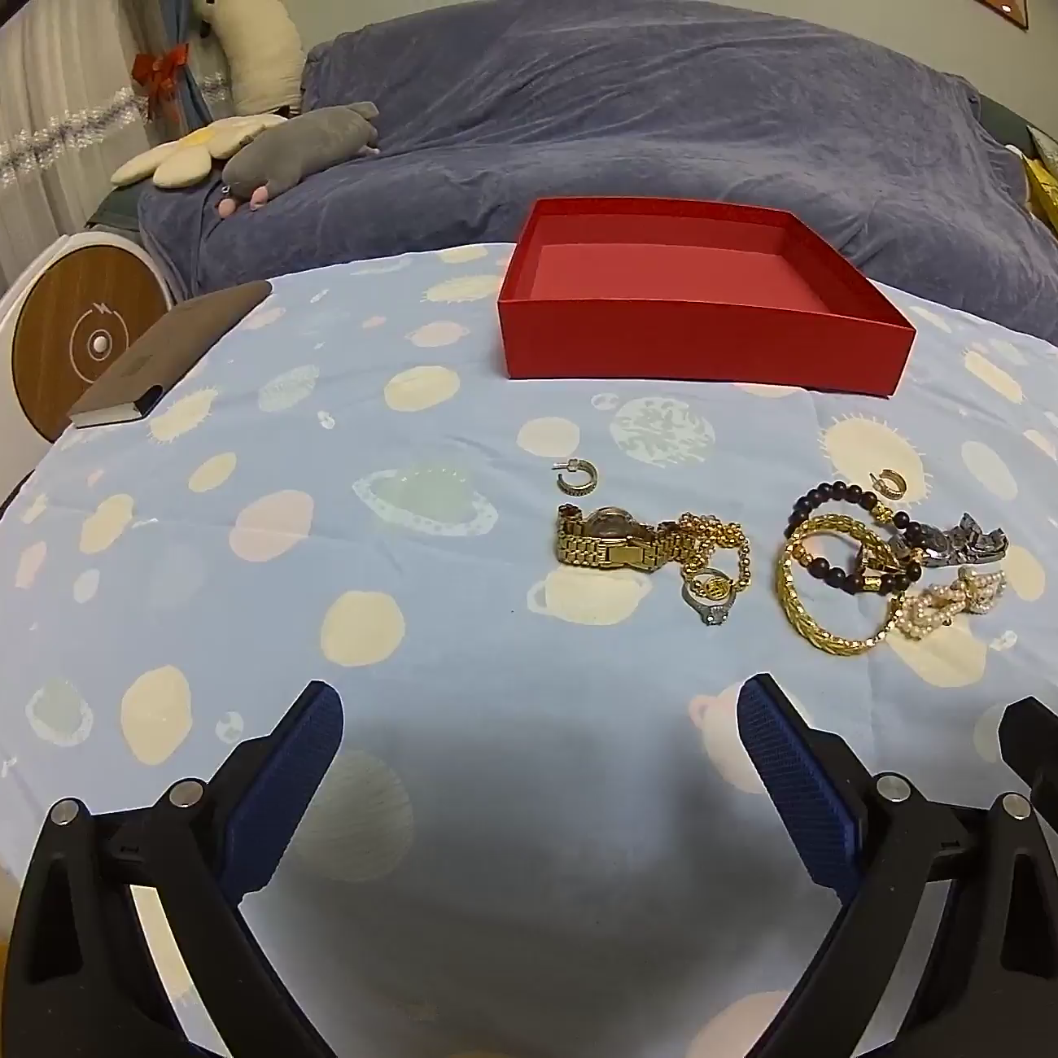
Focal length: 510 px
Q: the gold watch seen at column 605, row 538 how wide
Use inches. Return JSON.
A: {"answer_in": 1}
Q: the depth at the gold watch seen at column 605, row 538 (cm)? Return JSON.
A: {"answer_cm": 20}
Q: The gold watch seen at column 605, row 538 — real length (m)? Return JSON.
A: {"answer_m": 0.05}
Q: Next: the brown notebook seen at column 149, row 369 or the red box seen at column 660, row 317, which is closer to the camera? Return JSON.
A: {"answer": "red box"}
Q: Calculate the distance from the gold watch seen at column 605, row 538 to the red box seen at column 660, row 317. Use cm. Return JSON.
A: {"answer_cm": 13}
